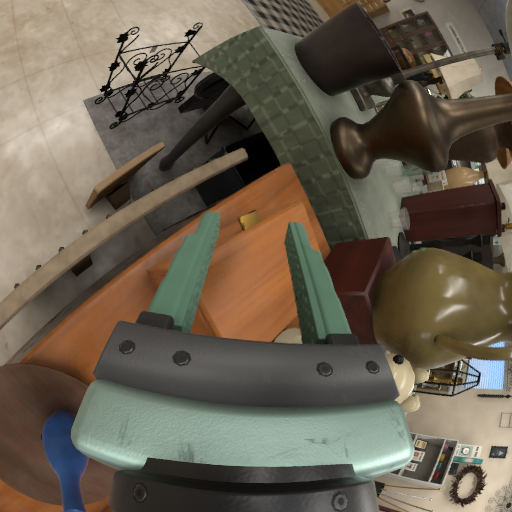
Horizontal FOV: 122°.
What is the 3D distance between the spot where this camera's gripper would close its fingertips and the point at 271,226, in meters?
0.074

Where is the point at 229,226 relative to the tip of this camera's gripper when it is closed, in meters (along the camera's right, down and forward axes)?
(-0.033, -0.019, 0.148)

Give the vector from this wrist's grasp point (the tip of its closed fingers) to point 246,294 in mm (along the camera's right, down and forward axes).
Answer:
(-6, 54, 45)

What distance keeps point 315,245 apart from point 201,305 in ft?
0.532

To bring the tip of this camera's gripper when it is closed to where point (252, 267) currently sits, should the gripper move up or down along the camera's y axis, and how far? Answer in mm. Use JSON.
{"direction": "down", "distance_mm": 30}

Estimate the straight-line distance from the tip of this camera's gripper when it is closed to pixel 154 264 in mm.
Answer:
153

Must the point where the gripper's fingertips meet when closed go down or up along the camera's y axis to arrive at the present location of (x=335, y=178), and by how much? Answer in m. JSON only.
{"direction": "up", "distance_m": 0.137}

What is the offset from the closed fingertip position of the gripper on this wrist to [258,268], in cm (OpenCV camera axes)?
(0.4, 3.1, 5.6)

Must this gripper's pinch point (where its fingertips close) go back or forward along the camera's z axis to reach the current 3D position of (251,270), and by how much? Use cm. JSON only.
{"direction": "forward", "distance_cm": 5.1}

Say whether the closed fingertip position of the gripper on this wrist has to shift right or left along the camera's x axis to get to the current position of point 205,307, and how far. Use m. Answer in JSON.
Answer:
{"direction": "left", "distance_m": 0.038}

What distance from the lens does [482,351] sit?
0.562 feet

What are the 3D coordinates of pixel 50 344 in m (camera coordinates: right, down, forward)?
(-0.212, 0.091, 0.173)

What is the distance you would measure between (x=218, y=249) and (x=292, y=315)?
11.2cm

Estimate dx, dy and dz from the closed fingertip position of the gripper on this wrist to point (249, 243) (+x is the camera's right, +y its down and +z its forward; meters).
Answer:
(-0.004, 0.009, 0.051)

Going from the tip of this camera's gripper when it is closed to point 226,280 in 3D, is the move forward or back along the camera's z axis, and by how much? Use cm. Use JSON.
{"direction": "forward", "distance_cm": 3.2}

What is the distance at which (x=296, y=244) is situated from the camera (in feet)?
0.447

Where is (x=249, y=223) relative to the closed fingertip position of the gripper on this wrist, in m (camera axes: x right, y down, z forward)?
(-0.004, -0.011, 0.058)

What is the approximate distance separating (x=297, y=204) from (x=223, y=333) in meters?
0.164

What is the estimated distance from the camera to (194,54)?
1.061m

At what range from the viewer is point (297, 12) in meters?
2.074
